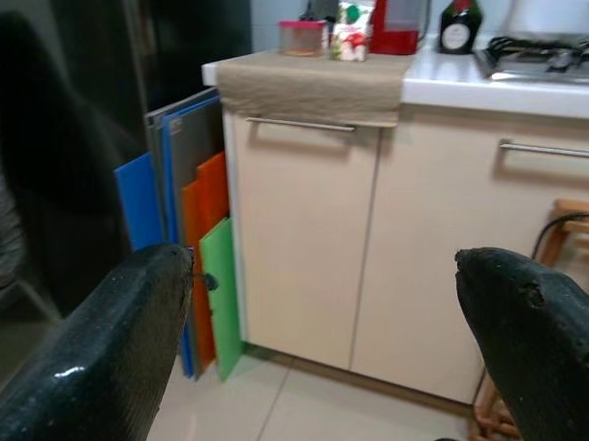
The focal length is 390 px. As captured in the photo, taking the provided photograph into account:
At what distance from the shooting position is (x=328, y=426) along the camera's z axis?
931 mm

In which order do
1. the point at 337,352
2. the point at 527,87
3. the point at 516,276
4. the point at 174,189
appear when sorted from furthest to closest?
the point at 337,352, the point at 174,189, the point at 527,87, the point at 516,276

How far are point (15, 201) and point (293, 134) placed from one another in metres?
0.687

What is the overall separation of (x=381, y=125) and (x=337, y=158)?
10.9 centimetres

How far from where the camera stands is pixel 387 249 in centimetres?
79.5

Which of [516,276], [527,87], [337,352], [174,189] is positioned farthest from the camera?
[337,352]

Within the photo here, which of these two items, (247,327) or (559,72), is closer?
(559,72)

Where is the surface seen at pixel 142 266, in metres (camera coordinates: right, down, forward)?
(-0.030, 0.009, 0.078)

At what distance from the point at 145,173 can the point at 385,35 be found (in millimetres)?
627

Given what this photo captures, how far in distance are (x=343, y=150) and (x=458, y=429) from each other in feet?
2.374

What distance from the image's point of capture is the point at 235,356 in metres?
1.067

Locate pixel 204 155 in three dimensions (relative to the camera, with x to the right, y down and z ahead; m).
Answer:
(-0.190, -0.139, 0.832)

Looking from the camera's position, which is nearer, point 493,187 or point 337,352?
point 493,187

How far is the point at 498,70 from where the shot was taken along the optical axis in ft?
2.113

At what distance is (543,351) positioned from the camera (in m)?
0.067

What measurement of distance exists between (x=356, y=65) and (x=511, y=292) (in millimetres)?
743

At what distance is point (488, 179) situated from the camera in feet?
2.164

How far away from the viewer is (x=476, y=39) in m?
1.034

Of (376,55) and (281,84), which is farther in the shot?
(376,55)

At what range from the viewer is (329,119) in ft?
2.248

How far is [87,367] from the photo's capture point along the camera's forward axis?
0.056 metres

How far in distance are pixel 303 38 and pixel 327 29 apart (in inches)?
5.10

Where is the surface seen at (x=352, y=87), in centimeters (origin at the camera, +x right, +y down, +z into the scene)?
(9.5, -21.9, 64.3)
